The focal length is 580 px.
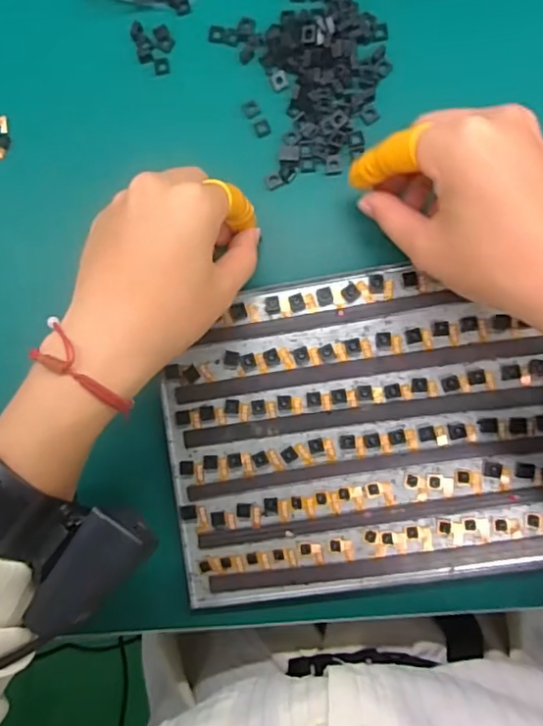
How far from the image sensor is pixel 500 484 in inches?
13.01

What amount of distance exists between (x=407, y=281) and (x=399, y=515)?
0.135m

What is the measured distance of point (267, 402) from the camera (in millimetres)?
341

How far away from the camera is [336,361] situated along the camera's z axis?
34.3 cm

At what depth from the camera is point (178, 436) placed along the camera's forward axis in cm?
34.2

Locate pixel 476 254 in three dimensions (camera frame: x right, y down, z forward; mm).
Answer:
(87, -45, 257)

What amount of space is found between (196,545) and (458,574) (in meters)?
0.152

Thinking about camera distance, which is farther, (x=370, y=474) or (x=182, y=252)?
(x=370, y=474)

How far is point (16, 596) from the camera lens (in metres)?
0.263

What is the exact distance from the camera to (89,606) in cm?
26.9

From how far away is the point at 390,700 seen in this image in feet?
0.794

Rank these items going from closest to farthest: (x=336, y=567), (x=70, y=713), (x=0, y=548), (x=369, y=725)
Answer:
1. (x=369, y=725)
2. (x=0, y=548)
3. (x=336, y=567)
4. (x=70, y=713)

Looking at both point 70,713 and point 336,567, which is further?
point 70,713

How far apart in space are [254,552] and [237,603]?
3.2 centimetres

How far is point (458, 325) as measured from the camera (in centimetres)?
34.1

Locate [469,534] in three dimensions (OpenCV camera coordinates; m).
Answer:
(0.112, 0.097, 0.328)

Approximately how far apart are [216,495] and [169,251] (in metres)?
0.148

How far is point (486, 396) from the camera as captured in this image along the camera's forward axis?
33.7 cm

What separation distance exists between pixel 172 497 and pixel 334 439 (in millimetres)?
101

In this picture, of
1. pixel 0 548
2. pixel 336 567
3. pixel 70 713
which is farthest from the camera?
pixel 70 713

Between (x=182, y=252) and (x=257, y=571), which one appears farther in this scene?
(x=257, y=571)

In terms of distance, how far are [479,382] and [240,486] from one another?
0.150m

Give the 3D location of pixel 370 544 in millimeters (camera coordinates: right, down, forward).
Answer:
(57, 105, 330)
